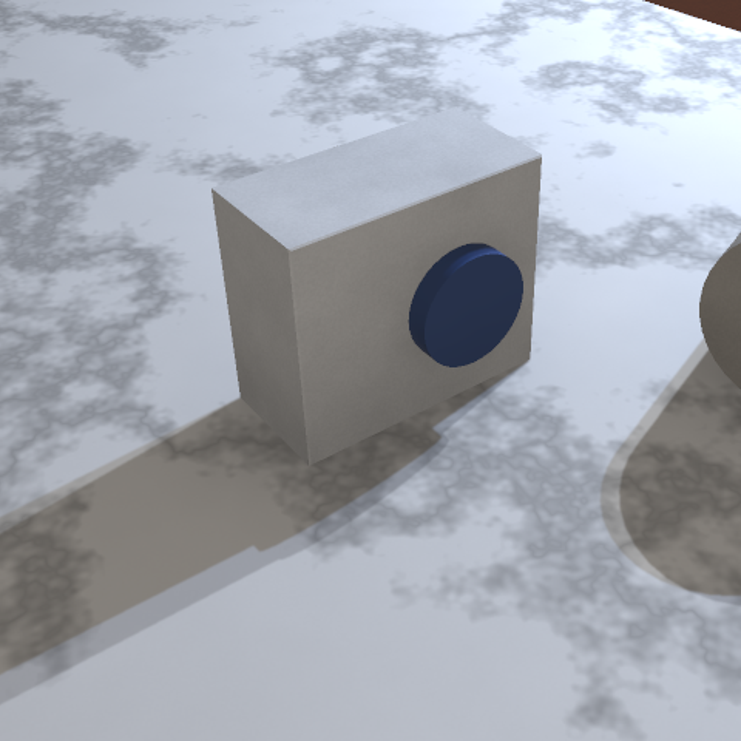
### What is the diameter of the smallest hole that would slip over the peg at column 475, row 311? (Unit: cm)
3.4 cm

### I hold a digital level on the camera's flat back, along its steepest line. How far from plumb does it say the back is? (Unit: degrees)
38°

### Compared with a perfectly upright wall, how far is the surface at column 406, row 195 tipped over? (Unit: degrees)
89°

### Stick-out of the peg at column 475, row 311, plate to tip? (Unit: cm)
0.7 cm

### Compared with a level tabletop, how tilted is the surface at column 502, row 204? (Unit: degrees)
90°

